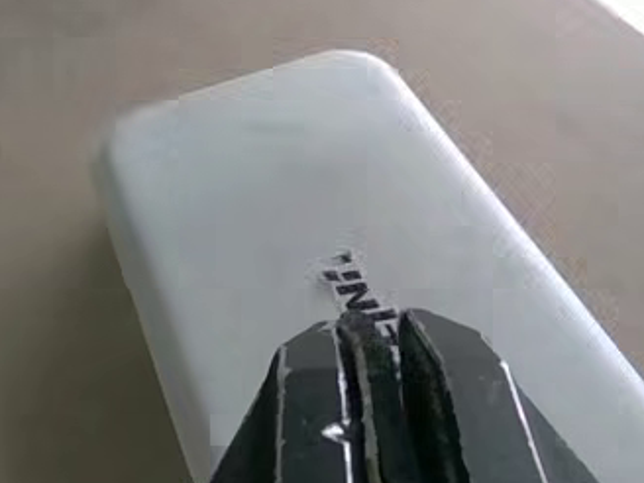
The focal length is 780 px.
> between the black lettering at column 354, row 285 and the spot at pixel column 487, row 383 which is further from camera
Tell me briefly.
It's the black lettering at column 354, row 285.
> Would you say the spot at pixel column 309, row 403 lies more than 3.2 cm from where the camera is?
yes
> Which of the spot at pixel column 383, row 150 or the spot at pixel column 578, row 20 is the shorter distance from the camera? Tell me briefly.
That's the spot at pixel column 383, row 150.
> I need to know: is the spot at pixel column 134, row 171 nearer the camera than the spot at pixel column 299, row 12 is?
yes
> Please report the distance between the lens and the spot at pixel column 643, row 152. Report lengths in cm. Tell me briefly.
Maybe 20.2 cm.
> For the log: distance between the black lettering at column 354, row 285 and the spot at pixel column 309, row 403 (cm)? Tell me briefly.
The distance is about 6.3 cm.
